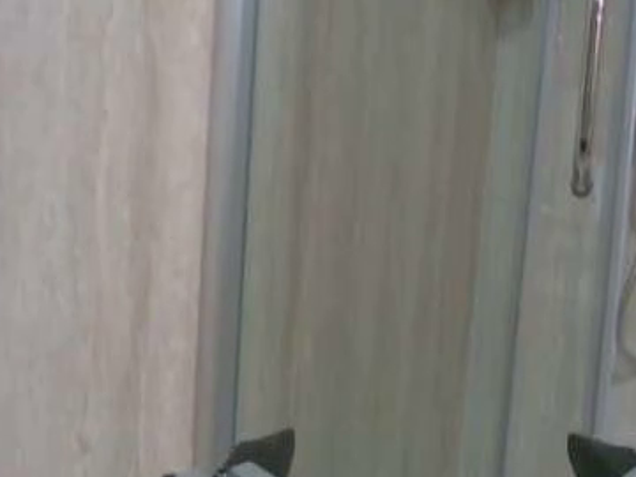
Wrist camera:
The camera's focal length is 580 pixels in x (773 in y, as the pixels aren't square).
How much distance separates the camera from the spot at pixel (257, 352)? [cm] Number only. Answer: 78.3
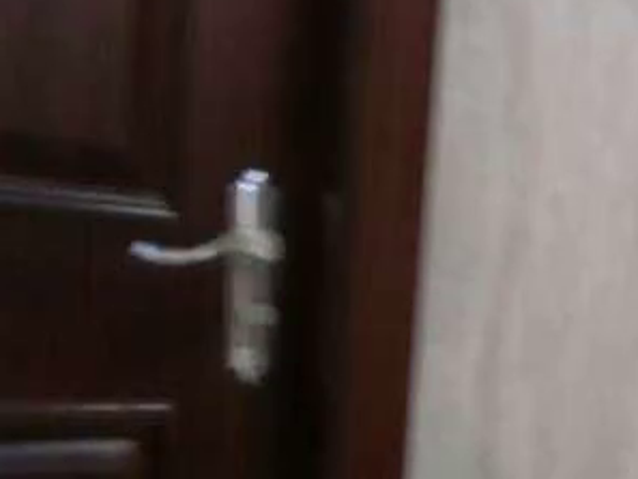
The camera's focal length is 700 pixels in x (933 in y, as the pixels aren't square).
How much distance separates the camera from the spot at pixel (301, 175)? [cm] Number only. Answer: 65.7
